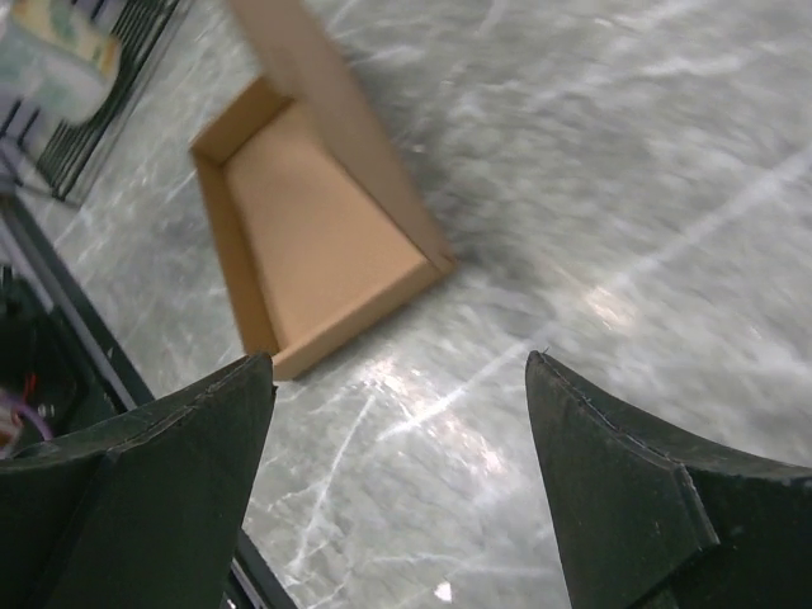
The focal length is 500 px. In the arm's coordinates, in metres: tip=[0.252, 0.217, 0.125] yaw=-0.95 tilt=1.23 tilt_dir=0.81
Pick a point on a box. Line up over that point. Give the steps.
Box: pixel (327, 240)
Spot straight below the gripper: (516, 400)
Gap right in the picture: about -0.117 m
Gap up in the picture: about 0.107 m
Picture right, in the arm's axes = (cos(yaw), sin(yaw)) = (cos(-0.95), sin(-0.95)) = (0.582, -0.813)
Picture up, in the arm's axes = (-sin(yaw), cos(yaw)) = (0.813, 0.582)
Move = gap right * picture right + gap up * picture up = -0.117 * (0.582, -0.813) + 0.107 * (0.813, 0.582) = (0.019, 0.157) m
Goal = tip + move = (0.252, 0.217) + (0.019, 0.157) = (0.271, 0.374) m
Length of the move = sqrt(0.019^2 + 0.157^2) = 0.158 m
Lined up to begin with (within 0.02 m)? 0.158 >= 0.02, so no
